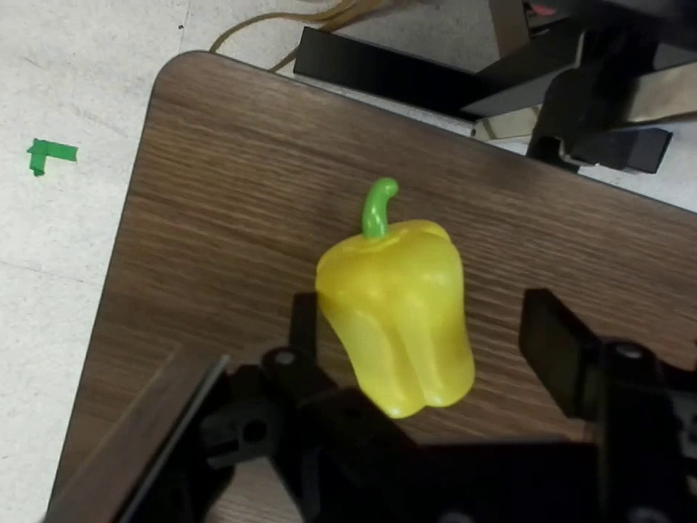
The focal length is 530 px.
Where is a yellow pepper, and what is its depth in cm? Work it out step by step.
Location: (390, 273)
Edge pixels: (335, 332), (462, 268)
Size in pixels = sqrt((462 - 335)**2 + (332 - 268)**2) = 142 px
Actual size ~ 4.2 cm
Distance = focal length * actual size / size in pixels = 530 * 4.2 / 142 = 15.7 cm
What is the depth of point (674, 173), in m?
0.837
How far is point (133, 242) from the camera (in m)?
0.187
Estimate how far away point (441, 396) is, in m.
0.160
